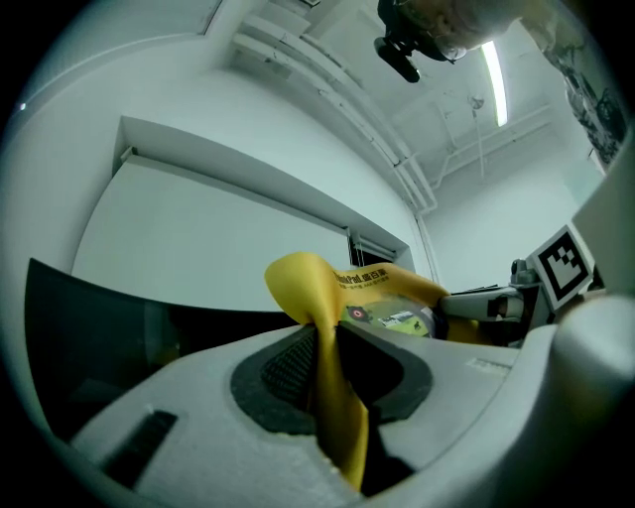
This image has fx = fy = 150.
camera to the spot at pixel (425, 146) distance pls
Answer:
1890mm
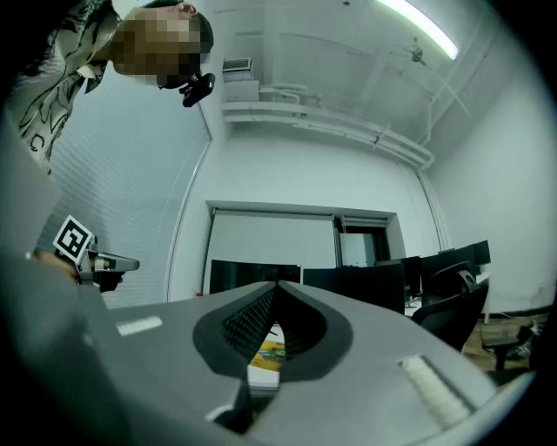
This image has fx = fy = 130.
camera to the spot at pixel (283, 176) distance pls
Answer:
1336mm
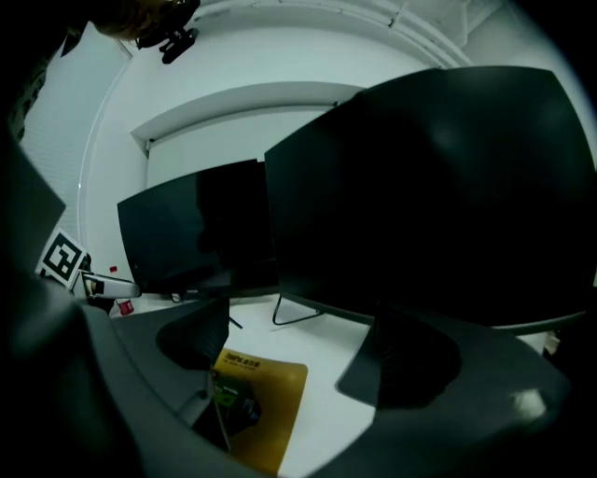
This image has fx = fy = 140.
camera to the spot at pixel (229, 290) distance pls
Answer:
383mm
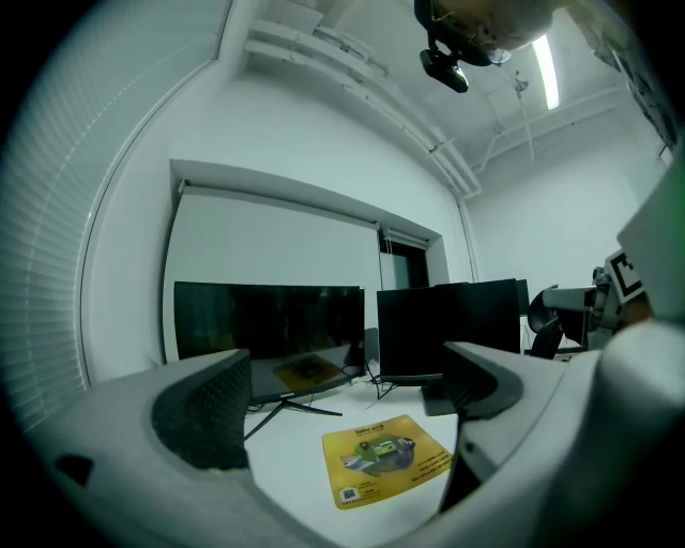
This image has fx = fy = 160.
camera to the spot at pixel (416, 192) distance pls
Answer:
1459mm
